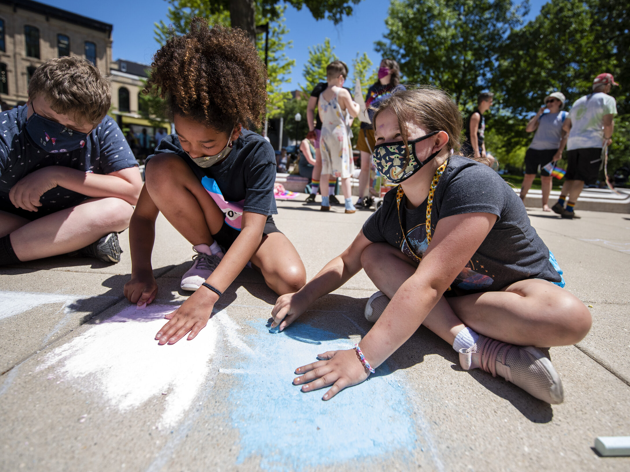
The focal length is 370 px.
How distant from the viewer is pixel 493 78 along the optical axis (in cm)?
1945

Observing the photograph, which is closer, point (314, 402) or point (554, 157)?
point (314, 402)

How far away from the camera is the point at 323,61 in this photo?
2353 centimetres

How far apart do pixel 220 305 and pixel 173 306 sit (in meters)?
0.22

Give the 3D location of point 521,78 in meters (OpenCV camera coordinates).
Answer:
(10.60, -8.09, 18.42)

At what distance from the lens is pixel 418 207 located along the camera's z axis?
60.6 inches

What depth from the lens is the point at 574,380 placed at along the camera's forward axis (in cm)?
131

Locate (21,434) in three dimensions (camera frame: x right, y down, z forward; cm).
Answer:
(-75, 51, 100)

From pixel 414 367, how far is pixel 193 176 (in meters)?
1.47

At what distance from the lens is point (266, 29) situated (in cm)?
1053

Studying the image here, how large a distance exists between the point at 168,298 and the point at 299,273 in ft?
2.28

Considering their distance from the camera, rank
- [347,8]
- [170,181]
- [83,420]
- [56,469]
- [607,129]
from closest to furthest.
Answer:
[56,469], [83,420], [170,181], [607,129], [347,8]

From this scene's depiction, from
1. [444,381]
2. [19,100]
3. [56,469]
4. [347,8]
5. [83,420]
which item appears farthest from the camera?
[19,100]

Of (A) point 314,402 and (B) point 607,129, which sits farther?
(B) point 607,129

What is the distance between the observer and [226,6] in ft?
32.6

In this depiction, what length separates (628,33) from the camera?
12.6m

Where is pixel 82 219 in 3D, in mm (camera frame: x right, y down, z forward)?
(-1401, -101, 2312)

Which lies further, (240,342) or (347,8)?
(347,8)

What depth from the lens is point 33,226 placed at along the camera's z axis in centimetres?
224

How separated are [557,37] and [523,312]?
22556 mm

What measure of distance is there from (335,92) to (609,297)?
3857 millimetres

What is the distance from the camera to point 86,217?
232cm

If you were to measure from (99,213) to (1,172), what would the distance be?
0.49 meters
